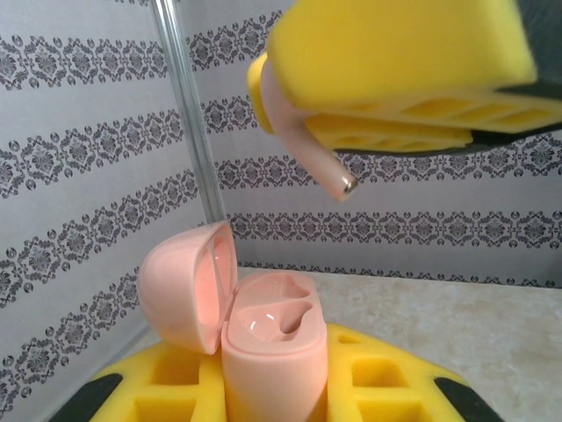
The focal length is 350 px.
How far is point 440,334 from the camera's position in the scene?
0.503m

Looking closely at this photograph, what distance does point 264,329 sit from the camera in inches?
2.73

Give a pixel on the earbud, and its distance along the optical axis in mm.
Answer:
[303,141], 69 mm

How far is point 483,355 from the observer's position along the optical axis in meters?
0.455

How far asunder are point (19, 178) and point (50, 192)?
0.148 ft

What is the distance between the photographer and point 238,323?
2.65 inches

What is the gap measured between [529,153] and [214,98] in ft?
1.953

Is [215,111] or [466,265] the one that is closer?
[466,265]

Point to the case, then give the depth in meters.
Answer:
(274, 347), 0.059 meters

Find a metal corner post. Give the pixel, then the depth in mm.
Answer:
[189, 114], 763 mm

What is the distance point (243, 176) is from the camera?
2.609ft

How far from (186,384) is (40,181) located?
21.45 inches

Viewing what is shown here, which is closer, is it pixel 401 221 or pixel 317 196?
pixel 401 221

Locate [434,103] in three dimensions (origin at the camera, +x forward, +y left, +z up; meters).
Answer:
(0.060, -0.028, 0.019)

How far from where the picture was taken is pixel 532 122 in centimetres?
7.2

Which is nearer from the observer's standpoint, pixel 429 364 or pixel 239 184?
pixel 429 364

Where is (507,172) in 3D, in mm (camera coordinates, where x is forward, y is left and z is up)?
(575, -390, 69)

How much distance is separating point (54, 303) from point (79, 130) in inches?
10.79

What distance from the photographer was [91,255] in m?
0.574

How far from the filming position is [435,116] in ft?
0.215
